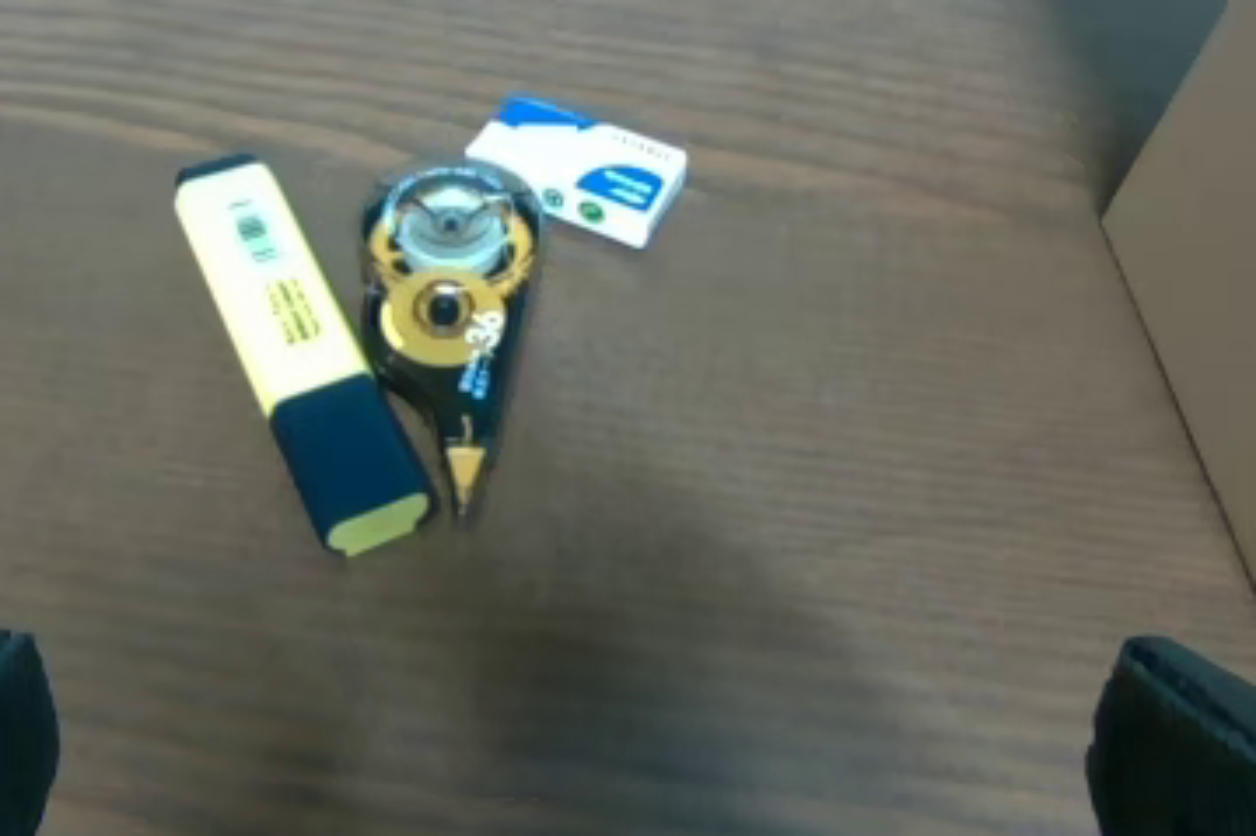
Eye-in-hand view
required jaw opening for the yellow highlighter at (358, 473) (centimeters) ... 2.4
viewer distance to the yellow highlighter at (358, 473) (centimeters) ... 23.5
